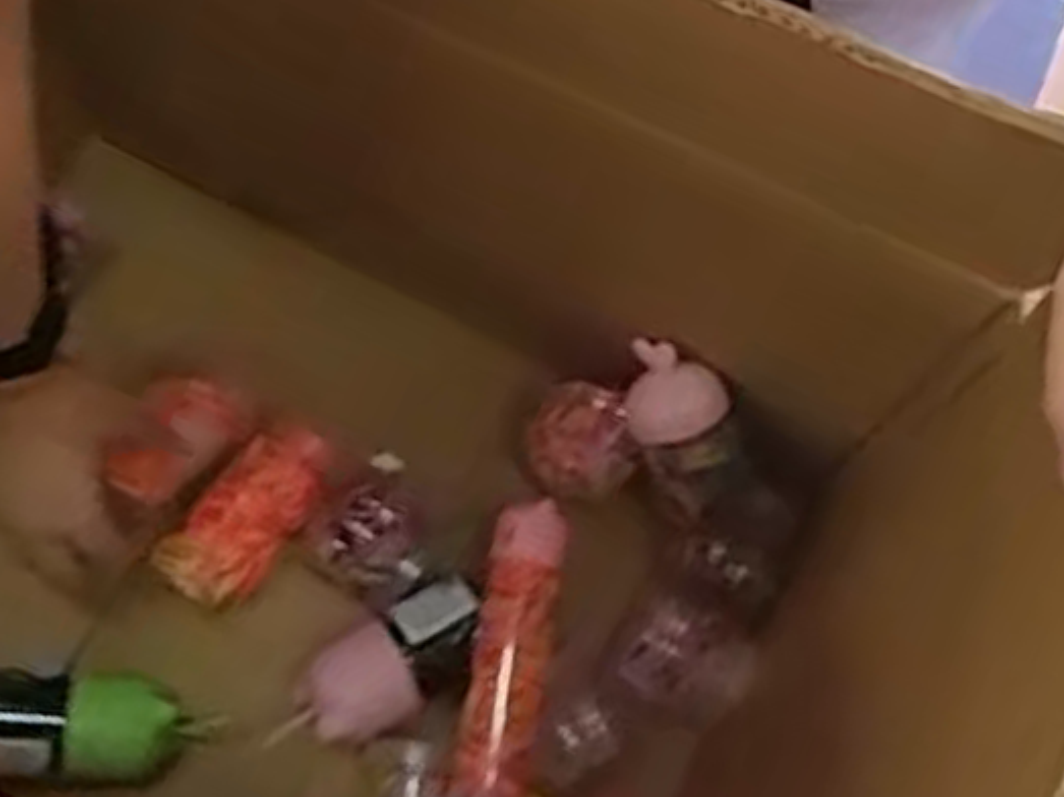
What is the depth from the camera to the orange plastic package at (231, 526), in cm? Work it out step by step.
Opposite edges: (318, 434), (182, 597)
Physical span across the view ≈ 11.9 cm
Apparent span = √((318 - 182)² + (597 - 434)²) = 212 px
Focal length ≈ 1360 px
Distance = focal length · physical span / apparent span = 1360 · 11.9 / 212 = 76.3 cm
